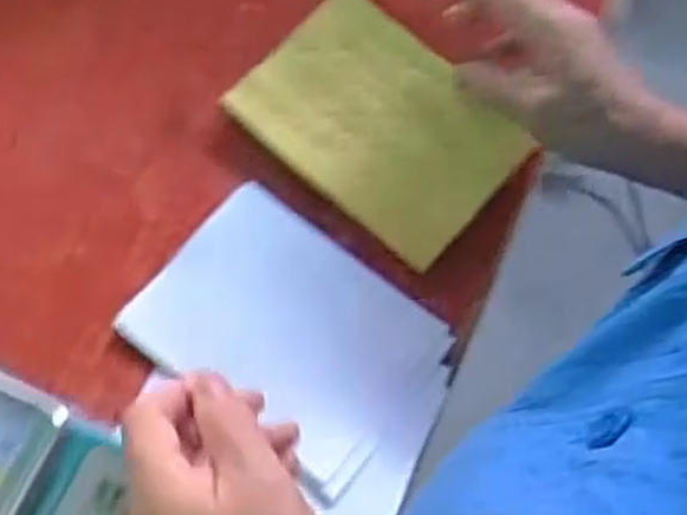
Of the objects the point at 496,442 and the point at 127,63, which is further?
the point at 127,63

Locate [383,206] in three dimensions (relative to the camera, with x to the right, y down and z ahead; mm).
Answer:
(24, -31, 557)

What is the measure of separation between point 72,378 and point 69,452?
0.11 metres

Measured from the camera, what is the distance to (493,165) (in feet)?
1.81

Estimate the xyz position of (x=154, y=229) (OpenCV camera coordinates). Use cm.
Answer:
(-11.2, -1.7, 55.2)

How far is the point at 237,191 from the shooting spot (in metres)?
0.56

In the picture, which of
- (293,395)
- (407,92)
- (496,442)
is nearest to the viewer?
(496,442)

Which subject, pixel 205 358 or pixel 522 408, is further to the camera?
pixel 205 358

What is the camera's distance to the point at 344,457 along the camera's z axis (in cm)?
50.2

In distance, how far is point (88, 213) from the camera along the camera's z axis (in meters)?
0.55

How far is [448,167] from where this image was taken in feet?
1.82

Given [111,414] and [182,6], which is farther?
[182,6]

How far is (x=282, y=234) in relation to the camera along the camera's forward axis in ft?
1.79

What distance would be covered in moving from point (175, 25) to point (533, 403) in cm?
38.4

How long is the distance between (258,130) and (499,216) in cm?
15.4

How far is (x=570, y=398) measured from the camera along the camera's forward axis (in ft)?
1.04

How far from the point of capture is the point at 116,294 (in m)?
0.53

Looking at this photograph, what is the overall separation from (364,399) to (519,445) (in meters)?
0.21

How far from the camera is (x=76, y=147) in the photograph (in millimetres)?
566

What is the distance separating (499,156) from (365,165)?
7.9 cm

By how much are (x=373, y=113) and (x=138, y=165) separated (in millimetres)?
146

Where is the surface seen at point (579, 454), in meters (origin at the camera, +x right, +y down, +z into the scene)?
(0.070, 0.058, 0.282)

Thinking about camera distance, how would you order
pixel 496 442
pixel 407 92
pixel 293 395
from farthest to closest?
pixel 407 92
pixel 293 395
pixel 496 442
